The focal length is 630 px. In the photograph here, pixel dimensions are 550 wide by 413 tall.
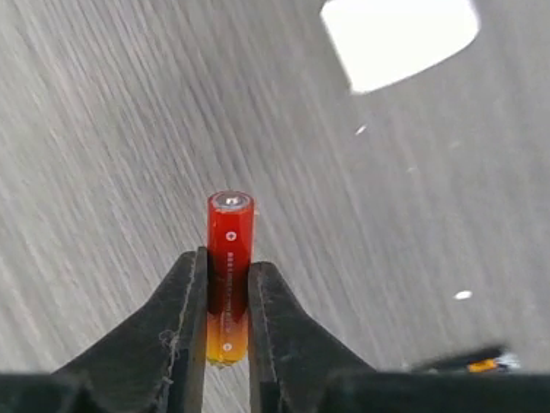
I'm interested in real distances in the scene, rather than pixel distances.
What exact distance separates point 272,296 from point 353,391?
0.251 feet

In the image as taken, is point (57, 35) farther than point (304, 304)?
No

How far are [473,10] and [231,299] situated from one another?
15.2 cm

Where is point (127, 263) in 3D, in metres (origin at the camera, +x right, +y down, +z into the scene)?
(-0.056, 0.021, 0.235)

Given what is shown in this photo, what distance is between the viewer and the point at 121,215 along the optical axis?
23.1 cm

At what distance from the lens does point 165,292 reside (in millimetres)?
115

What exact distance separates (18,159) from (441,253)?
164 millimetres

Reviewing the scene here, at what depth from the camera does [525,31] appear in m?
0.24

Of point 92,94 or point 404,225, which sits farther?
point 404,225

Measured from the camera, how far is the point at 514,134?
0.804 ft

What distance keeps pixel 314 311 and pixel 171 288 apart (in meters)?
0.14

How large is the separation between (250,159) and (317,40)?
0.05 m

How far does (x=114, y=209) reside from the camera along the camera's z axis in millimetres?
230

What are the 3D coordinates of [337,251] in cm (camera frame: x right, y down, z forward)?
(2.4, 1.7, 24.6)

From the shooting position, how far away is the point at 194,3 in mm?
216

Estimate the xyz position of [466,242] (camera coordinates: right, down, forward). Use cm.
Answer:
(7.5, 1.4, 25.3)

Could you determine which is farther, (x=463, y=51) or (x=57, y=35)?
(x=463, y=51)

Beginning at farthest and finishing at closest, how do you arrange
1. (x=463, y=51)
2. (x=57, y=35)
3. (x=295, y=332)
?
(x=463, y=51)
(x=57, y=35)
(x=295, y=332)

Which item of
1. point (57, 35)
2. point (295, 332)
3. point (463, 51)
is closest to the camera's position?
point (295, 332)

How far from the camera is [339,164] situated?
0.24m

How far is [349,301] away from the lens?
0.25 meters

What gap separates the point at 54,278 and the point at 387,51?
14.7cm

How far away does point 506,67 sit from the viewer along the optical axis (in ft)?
0.78
